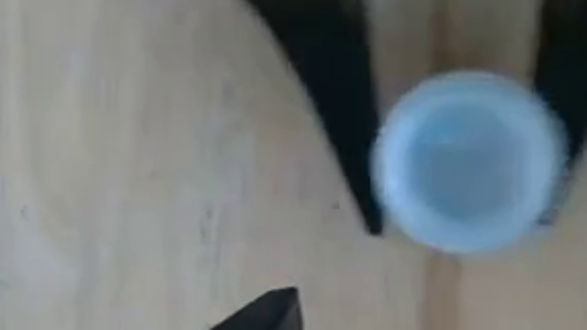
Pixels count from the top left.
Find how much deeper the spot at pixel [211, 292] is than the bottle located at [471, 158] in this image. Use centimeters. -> It's 6.9 cm deeper.
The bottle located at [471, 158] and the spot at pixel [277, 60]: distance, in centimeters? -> Somewhere around 8.7 cm.
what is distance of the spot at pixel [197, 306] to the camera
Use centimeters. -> Around 18.3 cm.
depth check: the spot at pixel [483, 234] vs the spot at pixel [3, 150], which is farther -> The spot at pixel [3, 150] is deeper.
